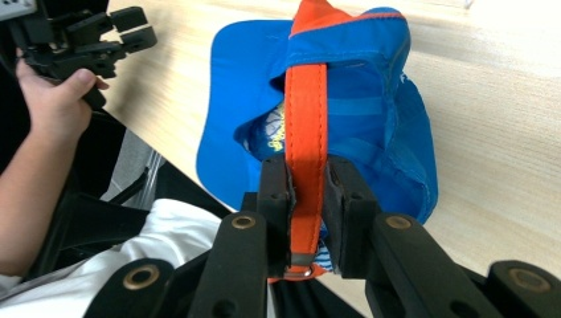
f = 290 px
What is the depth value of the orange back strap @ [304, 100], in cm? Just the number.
9.7
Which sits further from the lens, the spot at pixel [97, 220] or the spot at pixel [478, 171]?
spot at pixel [97, 220]
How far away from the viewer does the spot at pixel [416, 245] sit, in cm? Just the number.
6.2
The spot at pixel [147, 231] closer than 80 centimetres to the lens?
Yes.
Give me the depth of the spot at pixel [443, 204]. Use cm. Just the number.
18.6
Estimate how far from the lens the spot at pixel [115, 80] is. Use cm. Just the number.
45.9
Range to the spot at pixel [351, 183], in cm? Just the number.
8.4
